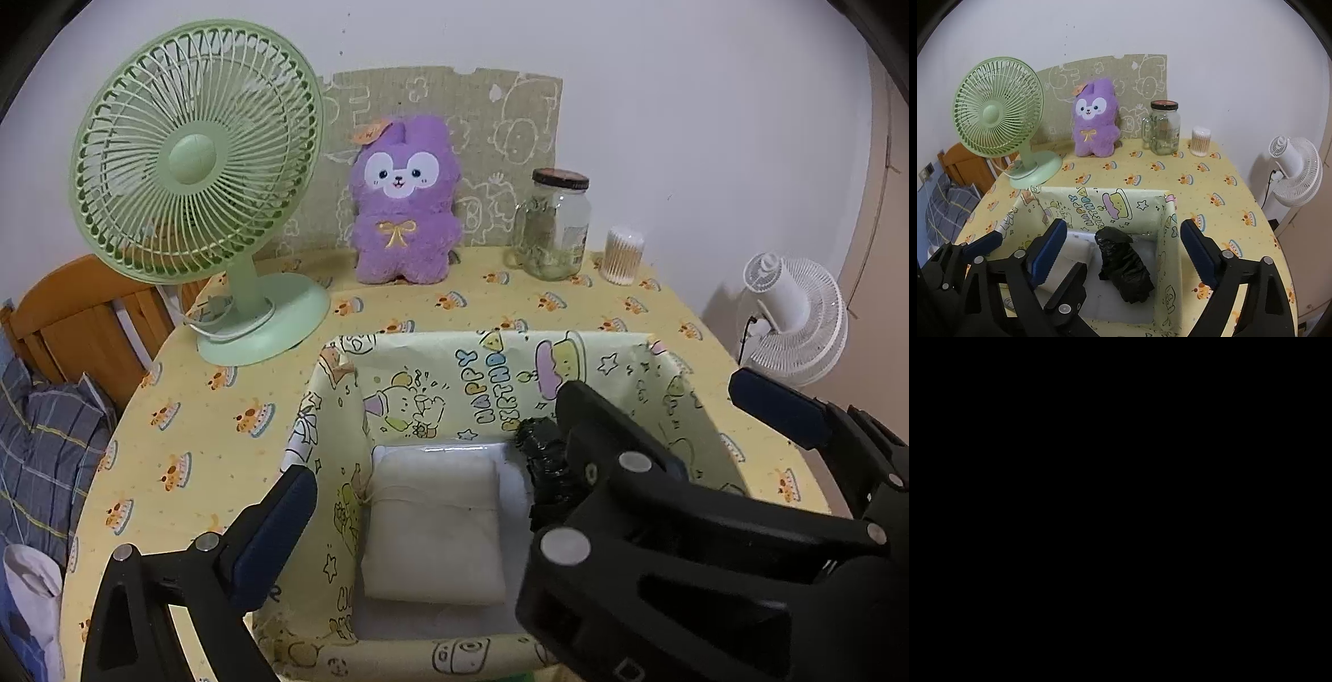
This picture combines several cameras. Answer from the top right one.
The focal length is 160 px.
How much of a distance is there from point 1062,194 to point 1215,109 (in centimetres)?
51.8

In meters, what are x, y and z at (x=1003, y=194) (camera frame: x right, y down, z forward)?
(-0.322, 0.047, 0.339)

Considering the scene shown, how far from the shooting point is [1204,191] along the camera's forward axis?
0.301 m

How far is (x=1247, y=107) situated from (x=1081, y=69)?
0.576 meters

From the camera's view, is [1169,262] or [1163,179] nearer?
[1169,262]

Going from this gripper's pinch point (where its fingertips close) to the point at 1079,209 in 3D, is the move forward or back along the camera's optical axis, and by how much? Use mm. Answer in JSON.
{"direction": "forward", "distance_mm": 70}

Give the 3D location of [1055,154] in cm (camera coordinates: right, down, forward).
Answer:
(-20.4, -6.9, 44.5)

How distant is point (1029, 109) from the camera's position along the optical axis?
258 mm

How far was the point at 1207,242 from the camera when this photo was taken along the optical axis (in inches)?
3.13

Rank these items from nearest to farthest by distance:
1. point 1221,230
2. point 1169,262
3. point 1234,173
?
1. point 1169,262
2. point 1221,230
3. point 1234,173

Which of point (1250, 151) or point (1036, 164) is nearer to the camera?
point (1036, 164)

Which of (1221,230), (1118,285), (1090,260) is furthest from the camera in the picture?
(1221,230)

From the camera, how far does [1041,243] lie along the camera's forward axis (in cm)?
7.9

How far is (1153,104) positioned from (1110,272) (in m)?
0.362

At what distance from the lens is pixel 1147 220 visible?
19.8 cm

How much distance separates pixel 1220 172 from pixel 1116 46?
44.8 cm

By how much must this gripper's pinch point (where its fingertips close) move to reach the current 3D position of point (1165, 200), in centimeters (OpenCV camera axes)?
(4.5, -1.1, 4.0)

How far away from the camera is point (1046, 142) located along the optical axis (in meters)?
0.548

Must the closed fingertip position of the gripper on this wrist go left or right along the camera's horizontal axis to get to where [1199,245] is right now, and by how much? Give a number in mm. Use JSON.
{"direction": "right", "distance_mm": 43}

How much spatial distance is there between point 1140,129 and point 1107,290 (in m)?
0.462

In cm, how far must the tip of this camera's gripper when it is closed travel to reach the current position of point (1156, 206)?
6.7

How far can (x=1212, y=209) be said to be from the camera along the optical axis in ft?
0.856

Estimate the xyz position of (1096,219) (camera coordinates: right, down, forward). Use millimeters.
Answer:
(-36, 56, 207)

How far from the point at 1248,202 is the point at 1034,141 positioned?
70.1cm

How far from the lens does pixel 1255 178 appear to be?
58.6 centimetres

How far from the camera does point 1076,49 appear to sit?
348mm

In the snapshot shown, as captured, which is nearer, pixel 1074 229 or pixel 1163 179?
pixel 1074 229
